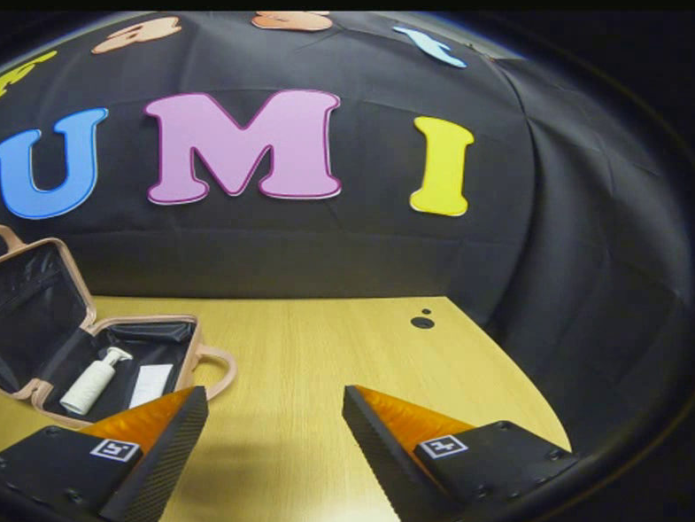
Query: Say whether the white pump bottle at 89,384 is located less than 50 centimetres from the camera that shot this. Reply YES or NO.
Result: YES
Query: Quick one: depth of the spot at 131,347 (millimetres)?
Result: The depth of the spot at 131,347 is 346 millimetres.
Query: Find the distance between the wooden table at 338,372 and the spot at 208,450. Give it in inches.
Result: The distance from the wooden table at 338,372 to the spot at 208,450 is 10 inches.
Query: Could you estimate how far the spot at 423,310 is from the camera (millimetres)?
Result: The spot at 423,310 lies at roughly 674 millimetres from the camera.
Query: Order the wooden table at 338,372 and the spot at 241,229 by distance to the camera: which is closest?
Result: Comparing the wooden table at 338,372 with the spot at 241,229, the nearer to the camera is the wooden table at 338,372.
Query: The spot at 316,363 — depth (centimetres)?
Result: The spot at 316,363 lies at roughly 43 centimetres from the camera.
